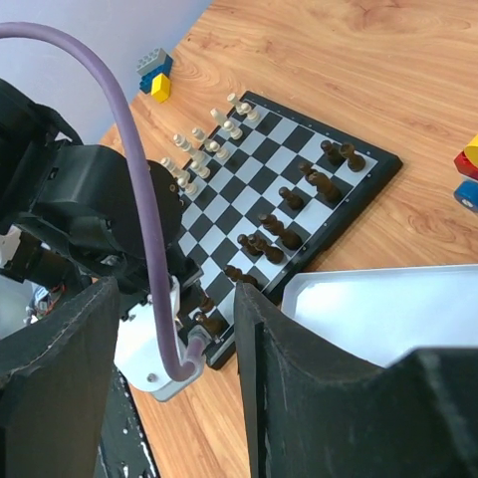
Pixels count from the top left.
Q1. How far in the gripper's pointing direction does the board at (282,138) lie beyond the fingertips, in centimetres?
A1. About 34.8 centimetres.

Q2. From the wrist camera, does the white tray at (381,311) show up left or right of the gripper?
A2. The white tray at (381,311)? right.

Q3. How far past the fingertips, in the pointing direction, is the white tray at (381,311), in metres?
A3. 0.103 metres from the fingertips.

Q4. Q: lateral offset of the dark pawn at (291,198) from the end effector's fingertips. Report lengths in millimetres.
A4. It's 111 millimetres to the right.

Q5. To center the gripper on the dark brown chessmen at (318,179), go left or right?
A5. Should be right.

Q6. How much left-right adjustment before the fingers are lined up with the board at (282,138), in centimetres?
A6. Around 11.6 centimetres to the right.

